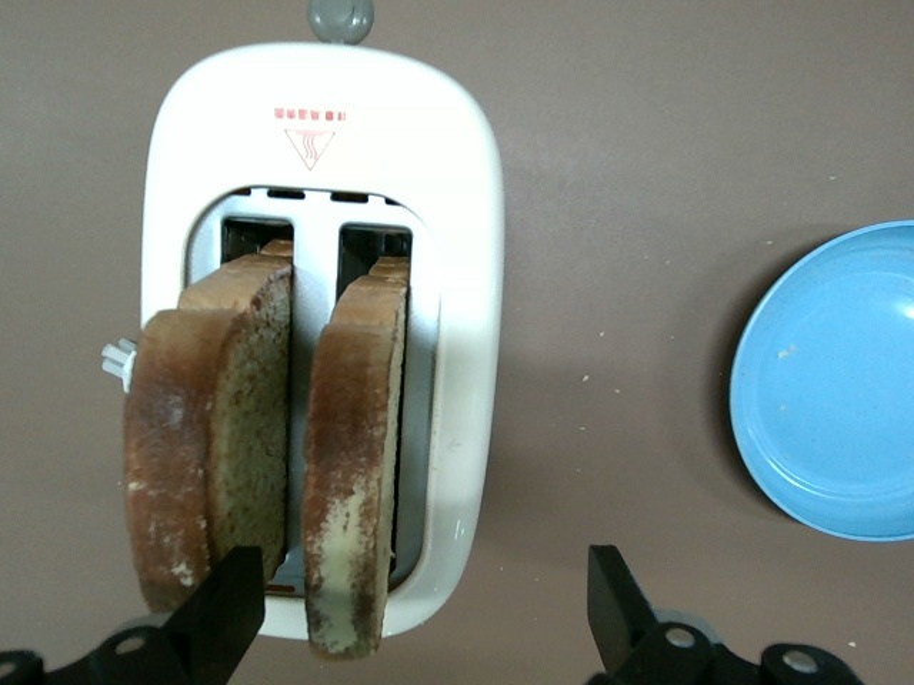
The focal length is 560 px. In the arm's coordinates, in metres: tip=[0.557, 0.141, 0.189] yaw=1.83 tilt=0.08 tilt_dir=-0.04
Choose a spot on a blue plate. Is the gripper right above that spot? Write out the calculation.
Blue plate: at (823, 364)
Going straight down, the gripper lands at: (435, 502)
Offset right in the picture ≈ 0.233 m
Offset up in the picture ≈ 0.018 m
Picture right, in the arm's axes = (cos(yaw), sin(yaw)) = (cos(1.83), sin(1.83)) = (-0.256, 0.967)
Picture up, in the arm's axes = (-sin(yaw), cos(yaw)) = (-0.967, -0.256)
Move = offset right * picture right + offset up * picture up = 0.233 * (-0.256, 0.967) + 0.018 * (-0.967, -0.256) = (-0.077, 0.221) m
New position = tip + move = (0.557, 0.141) + (-0.077, 0.221) = (0.480, 0.362) m
Length of the move = sqrt((-0.077)^2 + 0.221^2) = 0.234 m
Lined up (within 0.02 m)? 0.234 >= 0.02, so no
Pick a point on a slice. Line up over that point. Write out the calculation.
Slice: at (357, 371)
Going straight down, the gripper lands at: (435, 502)
Offset right in the picture ≈ -0.013 m
Offset up in the picture ≈ 0.061 m
Picture right, in the arm's axes = (cos(yaw), sin(yaw)) = (cos(1.83), sin(1.83)) = (-0.256, 0.967)
Picture up, in the arm's axes = (-sin(yaw), cos(yaw)) = (-0.967, -0.256)
Move = offset right * picture right + offset up * picture up = -0.013 * (-0.256, 0.967) + 0.061 * (-0.967, -0.256) = (-0.056, -0.028) m
New position = tip + move = (0.557, 0.141) + (-0.056, -0.028) = (0.501, 0.113) m
Length of the move = sqrt((-0.056)^2 + (-0.028)^2) = 0.063 m
Lined up before the move (within 0.02 m)? 0.063 >= 0.02, so no
